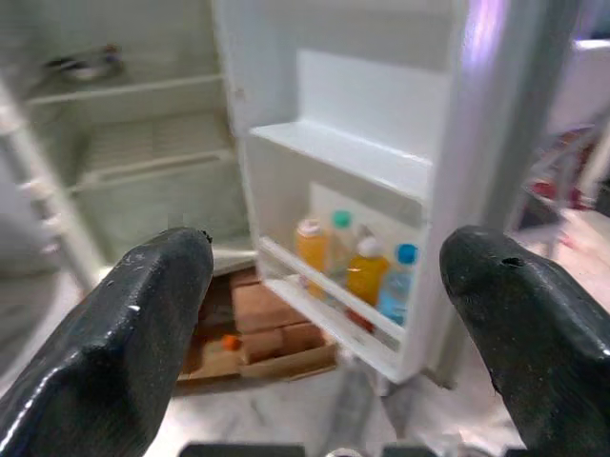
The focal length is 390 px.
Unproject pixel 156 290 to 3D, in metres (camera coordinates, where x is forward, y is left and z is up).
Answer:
(0.068, 0.027, -0.011)

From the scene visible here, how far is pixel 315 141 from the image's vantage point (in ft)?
1.74

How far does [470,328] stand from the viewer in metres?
0.09

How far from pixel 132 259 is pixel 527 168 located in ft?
1.33

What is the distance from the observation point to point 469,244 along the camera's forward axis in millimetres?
93

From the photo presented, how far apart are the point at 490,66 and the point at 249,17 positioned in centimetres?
33.4

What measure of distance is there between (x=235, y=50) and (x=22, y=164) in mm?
422

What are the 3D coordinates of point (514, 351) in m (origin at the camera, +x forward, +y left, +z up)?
(0.074, -0.040, -0.024)

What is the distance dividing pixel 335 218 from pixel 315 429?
1.747 feet

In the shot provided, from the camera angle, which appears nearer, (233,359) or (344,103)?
(344,103)

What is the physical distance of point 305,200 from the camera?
675 millimetres

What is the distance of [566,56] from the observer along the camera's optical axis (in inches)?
12.66

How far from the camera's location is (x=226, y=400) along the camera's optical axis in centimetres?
90.1

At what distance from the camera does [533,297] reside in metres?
0.07

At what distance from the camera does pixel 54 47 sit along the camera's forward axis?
0.84 metres

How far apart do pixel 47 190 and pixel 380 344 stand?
0.65 meters

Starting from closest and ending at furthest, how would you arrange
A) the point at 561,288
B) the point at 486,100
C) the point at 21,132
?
the point at 561,288, the point at 486,100, the point at 21,132

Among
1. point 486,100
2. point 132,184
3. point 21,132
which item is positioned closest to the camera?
point 486,100

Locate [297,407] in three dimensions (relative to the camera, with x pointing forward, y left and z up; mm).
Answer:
(883, 27, -412)

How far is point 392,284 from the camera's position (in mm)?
536

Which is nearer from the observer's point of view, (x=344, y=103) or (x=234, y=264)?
(x=344, y=103)

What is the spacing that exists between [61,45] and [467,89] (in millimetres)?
908

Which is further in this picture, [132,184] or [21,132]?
[132,184]
